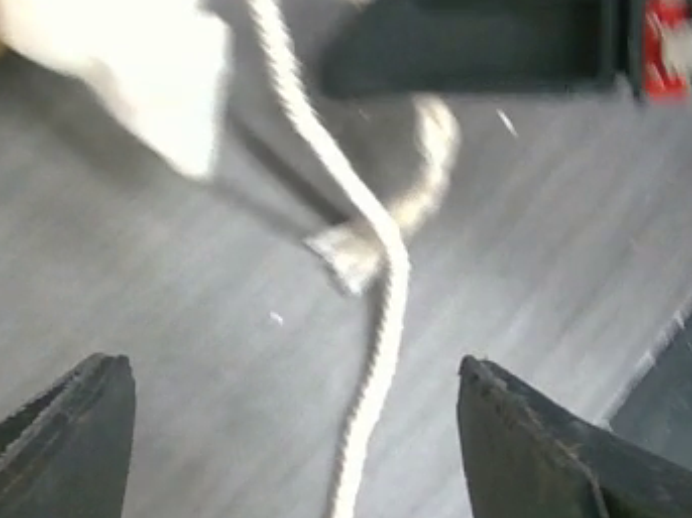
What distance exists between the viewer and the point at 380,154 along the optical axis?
0.271 metres

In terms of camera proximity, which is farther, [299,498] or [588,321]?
[588,321]

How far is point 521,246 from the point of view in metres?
0.281

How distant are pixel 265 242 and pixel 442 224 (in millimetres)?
62

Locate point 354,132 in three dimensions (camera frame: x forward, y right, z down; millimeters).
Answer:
(270, 3, -43)

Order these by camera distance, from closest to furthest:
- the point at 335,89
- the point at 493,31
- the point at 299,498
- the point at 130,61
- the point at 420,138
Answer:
the point at 130,61
the point at 493,31
the point at 335,89
the point at 299,498
the point at 420,138

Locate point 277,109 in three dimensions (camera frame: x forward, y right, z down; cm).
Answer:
(26.4, -2.3, -4.9)

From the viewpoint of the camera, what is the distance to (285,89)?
0.242 metres

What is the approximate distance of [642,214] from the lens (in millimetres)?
298

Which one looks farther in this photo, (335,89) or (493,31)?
(335,89)

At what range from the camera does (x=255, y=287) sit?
25.0cm

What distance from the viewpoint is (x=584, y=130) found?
0.298m

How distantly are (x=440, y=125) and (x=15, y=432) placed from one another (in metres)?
0.185

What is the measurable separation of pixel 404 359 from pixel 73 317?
0.105 meters

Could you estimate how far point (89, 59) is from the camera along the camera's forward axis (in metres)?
0.164

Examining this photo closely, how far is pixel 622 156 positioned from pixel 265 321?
15.0 centimetres

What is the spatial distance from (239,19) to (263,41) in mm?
11

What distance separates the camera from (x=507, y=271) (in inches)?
10.91

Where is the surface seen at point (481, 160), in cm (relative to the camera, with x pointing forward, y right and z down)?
(28.3, 4.7, -3.5)

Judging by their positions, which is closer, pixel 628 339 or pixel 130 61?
pixel 130 61

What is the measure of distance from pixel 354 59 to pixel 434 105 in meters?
0.055

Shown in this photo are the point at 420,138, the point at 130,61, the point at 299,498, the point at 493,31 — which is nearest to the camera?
the point at 130,61

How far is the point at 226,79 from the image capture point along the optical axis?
260 mm
